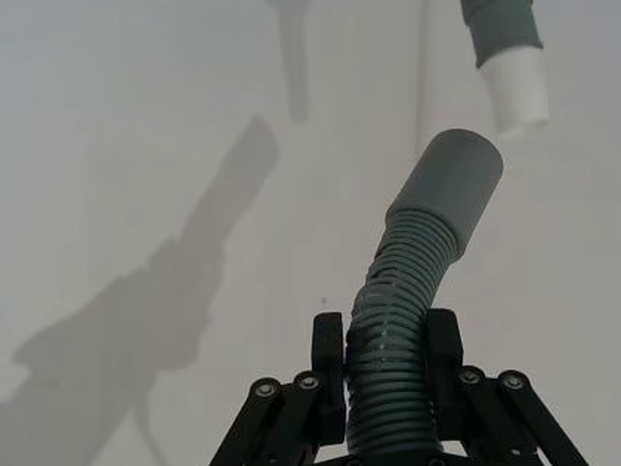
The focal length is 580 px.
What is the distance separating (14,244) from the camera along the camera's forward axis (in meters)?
0.191

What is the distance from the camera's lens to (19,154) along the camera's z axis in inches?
7.67

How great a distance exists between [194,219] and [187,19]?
0.261 ft

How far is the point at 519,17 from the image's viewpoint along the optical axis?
0.637 feet

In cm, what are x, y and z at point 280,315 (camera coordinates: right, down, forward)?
(-1.4, 3.9, 27.5)

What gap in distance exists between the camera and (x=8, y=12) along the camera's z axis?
0.196 m

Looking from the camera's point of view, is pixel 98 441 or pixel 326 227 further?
pixel 326 227

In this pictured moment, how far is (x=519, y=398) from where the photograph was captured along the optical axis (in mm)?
136

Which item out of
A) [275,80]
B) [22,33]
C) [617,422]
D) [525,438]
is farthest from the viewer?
[617,422]

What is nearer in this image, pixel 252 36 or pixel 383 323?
pixel 383 323

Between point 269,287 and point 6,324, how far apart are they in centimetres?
11.3

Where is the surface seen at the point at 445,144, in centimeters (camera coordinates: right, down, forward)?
(4.2, -2.8, 18.2)

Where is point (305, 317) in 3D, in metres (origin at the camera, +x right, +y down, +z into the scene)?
(-0.002, 0.042, 0.286)

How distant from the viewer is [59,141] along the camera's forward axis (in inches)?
8.02

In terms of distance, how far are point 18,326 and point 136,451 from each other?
0.208 ft

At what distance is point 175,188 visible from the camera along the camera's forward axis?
23.4 centimetres

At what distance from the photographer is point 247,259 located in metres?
0.262

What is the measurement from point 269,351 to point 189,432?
0.053 metres

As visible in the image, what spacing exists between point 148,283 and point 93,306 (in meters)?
0.023

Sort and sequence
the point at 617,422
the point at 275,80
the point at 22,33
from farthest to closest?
the point at 617,422, the point at 275,80, the point at 22,33

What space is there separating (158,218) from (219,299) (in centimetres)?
4.4

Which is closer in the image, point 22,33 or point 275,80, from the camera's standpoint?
point 22,33

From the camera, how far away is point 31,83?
7.82 inches
